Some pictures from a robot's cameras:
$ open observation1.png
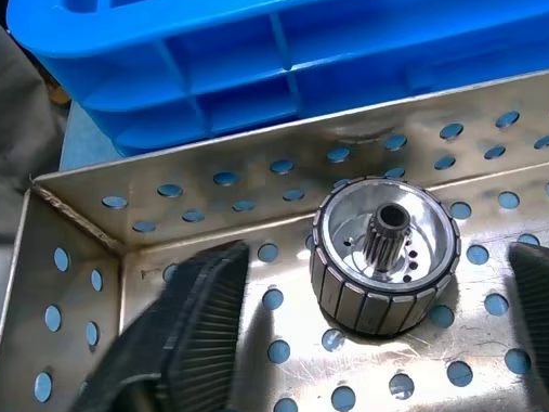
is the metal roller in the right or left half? right
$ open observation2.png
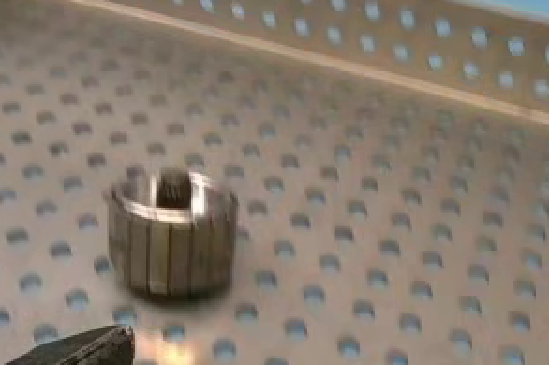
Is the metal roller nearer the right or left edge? left
